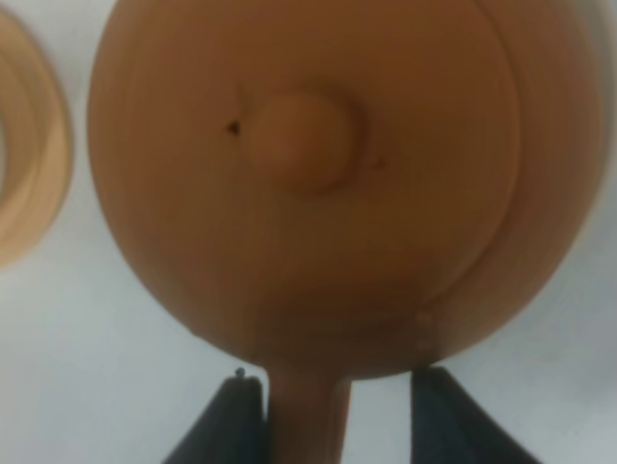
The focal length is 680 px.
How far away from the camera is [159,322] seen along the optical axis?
0.17 m

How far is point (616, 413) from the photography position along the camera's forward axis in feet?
0.52

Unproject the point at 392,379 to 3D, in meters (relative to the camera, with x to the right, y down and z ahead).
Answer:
(0.020, 0.036, 0.166)

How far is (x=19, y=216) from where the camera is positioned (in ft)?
0.55

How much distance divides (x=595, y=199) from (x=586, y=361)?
3.7 centimetres

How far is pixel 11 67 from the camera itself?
0.16m

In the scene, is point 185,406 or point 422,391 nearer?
point 422,391

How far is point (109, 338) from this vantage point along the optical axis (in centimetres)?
17.5

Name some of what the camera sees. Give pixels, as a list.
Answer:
- teapot (317, 148)

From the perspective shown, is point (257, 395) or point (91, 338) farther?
point (91, 338)

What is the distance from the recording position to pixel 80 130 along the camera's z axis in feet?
0.53

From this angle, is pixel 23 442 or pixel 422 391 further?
pixel 23 442

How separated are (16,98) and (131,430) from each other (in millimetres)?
88

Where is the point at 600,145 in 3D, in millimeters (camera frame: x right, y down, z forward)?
(61, -18, 145)

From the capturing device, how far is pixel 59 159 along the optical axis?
162 millimetres

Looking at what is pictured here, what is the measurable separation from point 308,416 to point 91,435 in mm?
94

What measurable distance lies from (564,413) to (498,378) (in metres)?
0.02

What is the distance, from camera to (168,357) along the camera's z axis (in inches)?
6.85
